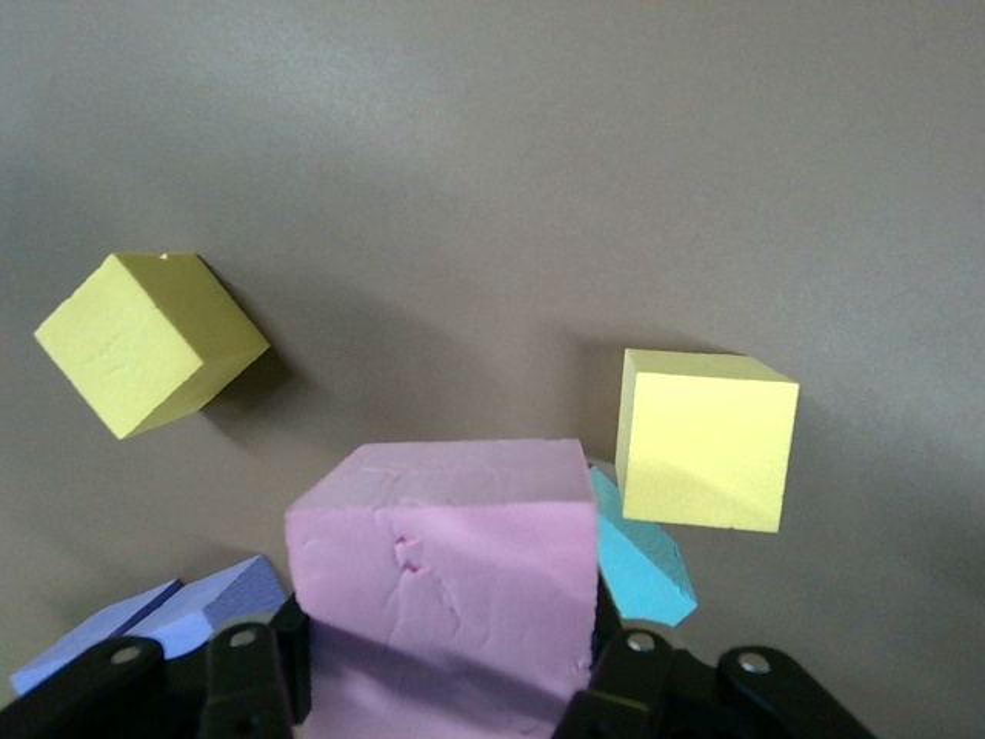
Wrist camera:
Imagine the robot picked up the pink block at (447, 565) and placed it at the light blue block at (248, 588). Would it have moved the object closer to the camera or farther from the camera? Farther
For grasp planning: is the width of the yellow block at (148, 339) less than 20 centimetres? Yes
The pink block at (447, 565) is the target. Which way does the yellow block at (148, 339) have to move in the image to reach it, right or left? Right
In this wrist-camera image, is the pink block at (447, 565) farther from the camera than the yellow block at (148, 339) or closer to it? Closer
